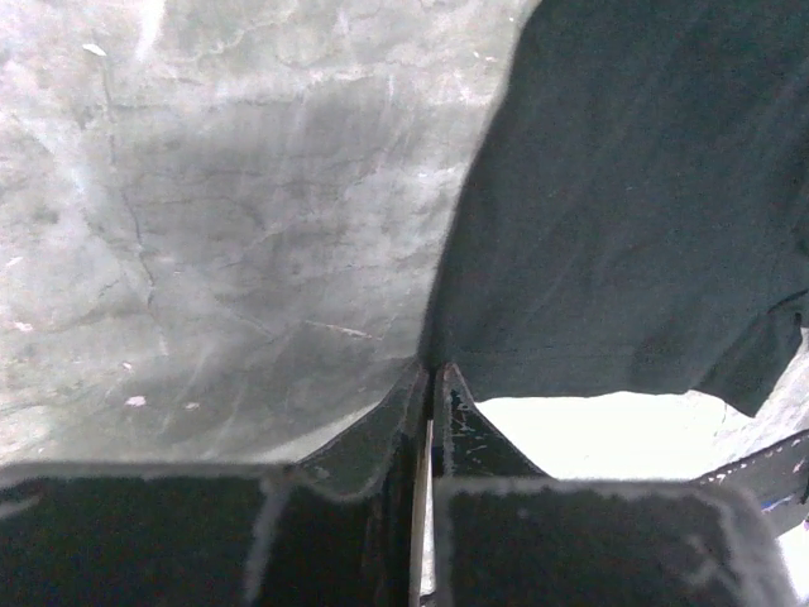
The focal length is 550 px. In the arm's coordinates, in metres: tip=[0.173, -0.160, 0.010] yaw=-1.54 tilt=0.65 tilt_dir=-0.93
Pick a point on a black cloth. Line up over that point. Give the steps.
Black cloth: at (727, 182)
Spot straight below the gripper: (429, 366)
Error right in the image ≈ 0.106 m
Error up in the image ≈ 0.037 m
Image right, in the arm's axes = (cos(yaw), sin(yaw)) = (cos(-1.54), sin(-1.54)) = (0.031, -1.000)
Image up, in the arm's axes = (-sin(yaw), cos(yaw)) = (1.000, 0.031)
Move = error right · image right + error up · image up = 0.106 · (0.031, -1.000) + 0.037 · (1.000, 0.031) = (0.040, -0.105) m
Target = tip + move = (0.173, -0.160) + (0.040, -0.105) = (0.213, -0.265) m
Length of the move = √(0.040² + (-0.105)²) = 0.112 m
Lined up before the move (within 0.02 m)? 0.112 ≥ 0.02, so no
